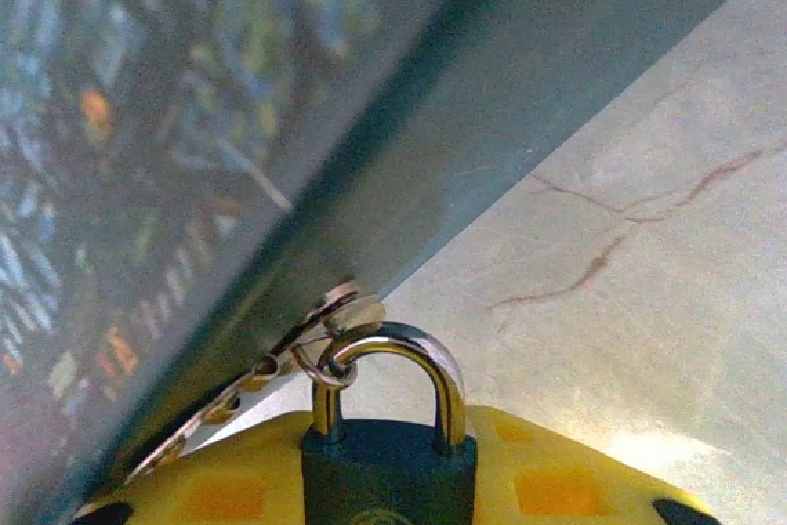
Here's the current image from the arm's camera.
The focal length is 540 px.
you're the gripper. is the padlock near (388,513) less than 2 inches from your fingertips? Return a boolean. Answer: True
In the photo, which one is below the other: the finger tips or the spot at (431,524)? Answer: The spot at (431,524)
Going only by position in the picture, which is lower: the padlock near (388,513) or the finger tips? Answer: The padlock near (388,513)
